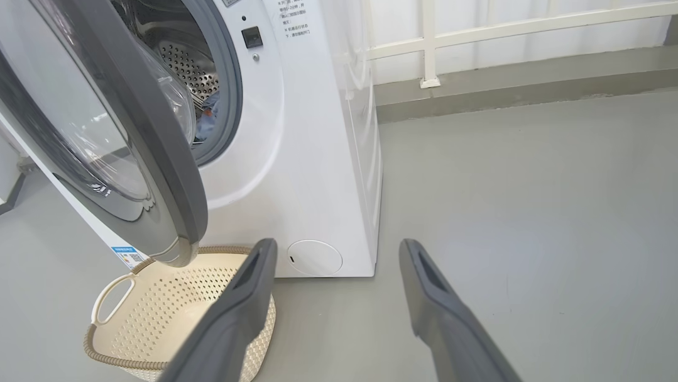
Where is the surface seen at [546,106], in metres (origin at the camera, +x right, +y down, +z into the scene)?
(0.686, -0.278, 1.032)

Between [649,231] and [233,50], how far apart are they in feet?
2.448

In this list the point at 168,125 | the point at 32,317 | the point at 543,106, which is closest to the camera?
the point at 168,125

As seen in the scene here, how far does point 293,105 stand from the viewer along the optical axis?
1.285 feet

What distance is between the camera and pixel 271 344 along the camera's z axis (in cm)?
52.0

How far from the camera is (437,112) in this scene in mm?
1124

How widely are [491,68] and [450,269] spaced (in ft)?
2.941

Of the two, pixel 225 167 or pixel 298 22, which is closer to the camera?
pixel 298 22

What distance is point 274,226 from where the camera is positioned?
52.8 cm

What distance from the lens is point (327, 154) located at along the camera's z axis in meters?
0.427

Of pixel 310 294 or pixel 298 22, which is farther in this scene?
pixel 310 294

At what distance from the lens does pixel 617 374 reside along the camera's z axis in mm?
381

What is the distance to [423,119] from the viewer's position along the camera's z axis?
1.153 metres

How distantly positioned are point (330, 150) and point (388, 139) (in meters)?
0.674

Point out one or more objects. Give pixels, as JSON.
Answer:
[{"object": "drum", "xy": [180, 65]}]

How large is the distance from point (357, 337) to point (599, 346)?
33.6 centimetres

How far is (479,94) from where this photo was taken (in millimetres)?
1065

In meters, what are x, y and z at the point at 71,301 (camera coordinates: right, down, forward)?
(-0.653, 0.271, 0.706)
